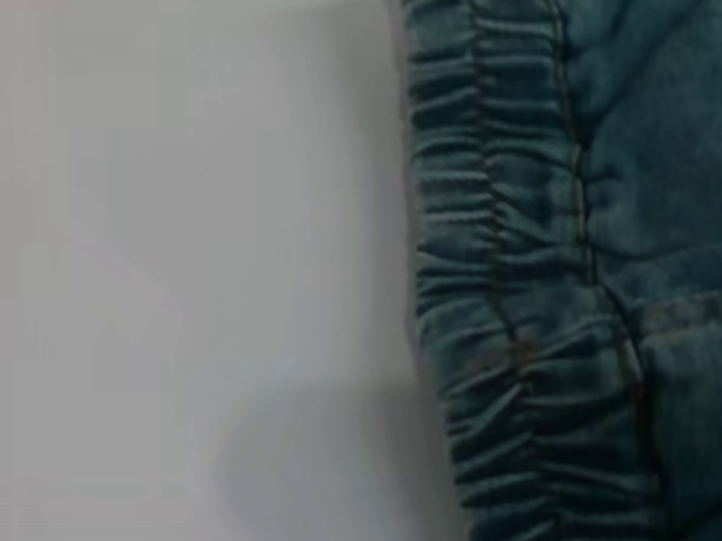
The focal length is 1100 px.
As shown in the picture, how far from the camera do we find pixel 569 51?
11.15 inches

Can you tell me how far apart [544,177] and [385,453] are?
0.259ft

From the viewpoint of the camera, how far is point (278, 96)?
0.297m

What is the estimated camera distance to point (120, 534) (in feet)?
0.780

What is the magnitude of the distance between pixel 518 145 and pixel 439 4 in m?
0.043

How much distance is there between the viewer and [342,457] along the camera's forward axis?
0.245m

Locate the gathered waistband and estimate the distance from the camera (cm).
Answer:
(508, 350), 24.5 cm

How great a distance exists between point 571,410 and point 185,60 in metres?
0.144

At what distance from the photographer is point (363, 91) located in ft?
0.974

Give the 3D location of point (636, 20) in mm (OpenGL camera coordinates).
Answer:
(71, 65, -288)

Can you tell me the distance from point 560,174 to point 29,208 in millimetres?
132

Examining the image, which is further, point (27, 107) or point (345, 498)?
point (27, 107)

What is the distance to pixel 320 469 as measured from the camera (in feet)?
0.799

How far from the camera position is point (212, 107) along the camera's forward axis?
0.296m

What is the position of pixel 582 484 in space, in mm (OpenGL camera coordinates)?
(47, -45, -229)

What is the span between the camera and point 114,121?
294 millimetres

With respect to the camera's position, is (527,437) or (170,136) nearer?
(527,437)
